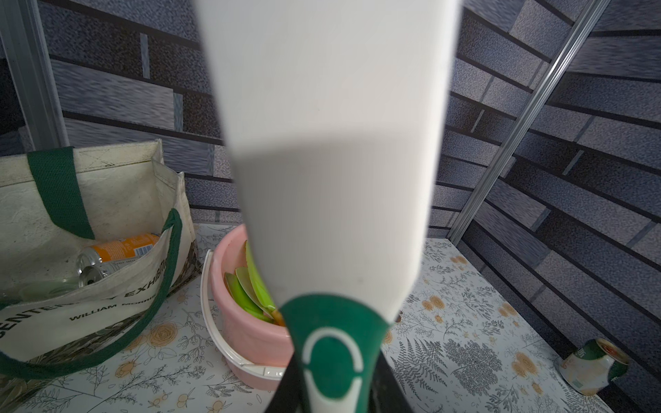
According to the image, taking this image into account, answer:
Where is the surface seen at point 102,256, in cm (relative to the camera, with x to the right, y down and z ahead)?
(-36.4, 7.6, 36.4)

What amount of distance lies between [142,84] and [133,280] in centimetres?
39.1

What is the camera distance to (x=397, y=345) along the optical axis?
1.592 feet

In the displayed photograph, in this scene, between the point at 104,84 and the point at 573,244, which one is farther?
the point at 573,244

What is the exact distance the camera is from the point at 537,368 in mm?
548

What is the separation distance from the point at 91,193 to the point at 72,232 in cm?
5.7

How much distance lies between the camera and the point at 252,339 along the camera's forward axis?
0.255 metres

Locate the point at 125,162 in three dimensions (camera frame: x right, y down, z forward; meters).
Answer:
(-0.322, -0.062, 0.358)

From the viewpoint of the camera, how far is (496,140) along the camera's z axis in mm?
823

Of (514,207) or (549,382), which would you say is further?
(514,207)

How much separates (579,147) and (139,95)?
110.4 cm

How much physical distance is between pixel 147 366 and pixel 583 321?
0.986 m

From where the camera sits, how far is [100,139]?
18.65 inches

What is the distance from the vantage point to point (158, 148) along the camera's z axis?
0.373 meters

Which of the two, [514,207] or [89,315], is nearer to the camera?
[89,315]

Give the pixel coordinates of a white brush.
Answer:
(328, 142)

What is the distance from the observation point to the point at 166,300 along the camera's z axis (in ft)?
1.376

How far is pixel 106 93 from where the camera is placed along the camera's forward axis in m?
0.444
